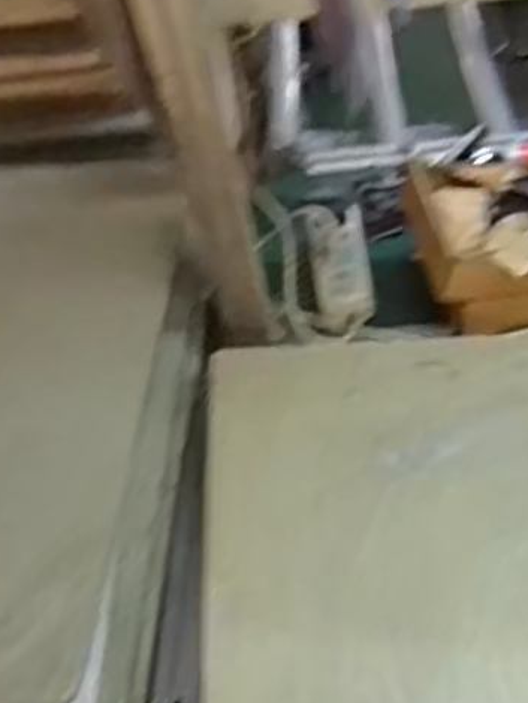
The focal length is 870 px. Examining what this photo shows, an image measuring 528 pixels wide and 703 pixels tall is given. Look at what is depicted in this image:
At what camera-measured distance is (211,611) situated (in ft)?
2.052

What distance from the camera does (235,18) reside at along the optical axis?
659mm

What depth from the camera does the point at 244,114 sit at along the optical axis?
1.019 metres

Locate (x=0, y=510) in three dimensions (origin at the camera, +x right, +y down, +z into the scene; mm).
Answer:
(-194, 119, 677)

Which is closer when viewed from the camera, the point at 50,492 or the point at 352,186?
the point at 50,492

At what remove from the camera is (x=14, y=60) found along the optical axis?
1156mm

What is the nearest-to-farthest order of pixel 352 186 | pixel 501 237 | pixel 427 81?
pixel 501 237 < pixel 352 186 < pixel 427 81

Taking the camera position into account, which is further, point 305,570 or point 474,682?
point 305,570

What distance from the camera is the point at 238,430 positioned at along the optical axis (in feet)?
2.447

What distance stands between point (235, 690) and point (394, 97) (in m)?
0.937

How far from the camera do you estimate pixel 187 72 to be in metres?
0.672

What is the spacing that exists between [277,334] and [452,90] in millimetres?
757

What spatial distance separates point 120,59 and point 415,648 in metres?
0.474

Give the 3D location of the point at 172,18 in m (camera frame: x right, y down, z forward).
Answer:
(-0.064, -0.241, 0.641)

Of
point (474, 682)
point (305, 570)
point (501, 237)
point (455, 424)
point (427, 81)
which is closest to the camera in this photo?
point (474, 682)

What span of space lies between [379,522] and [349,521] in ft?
0.078

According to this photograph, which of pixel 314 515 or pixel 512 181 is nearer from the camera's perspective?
pixel 314 515

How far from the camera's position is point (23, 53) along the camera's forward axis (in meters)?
1.144

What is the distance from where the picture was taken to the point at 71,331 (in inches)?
31.23

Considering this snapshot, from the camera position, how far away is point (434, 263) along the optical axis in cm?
82.5

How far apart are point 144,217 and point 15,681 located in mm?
461

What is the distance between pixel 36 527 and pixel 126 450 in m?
0.087

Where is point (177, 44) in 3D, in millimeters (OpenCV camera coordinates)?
(-63, -228, 655)
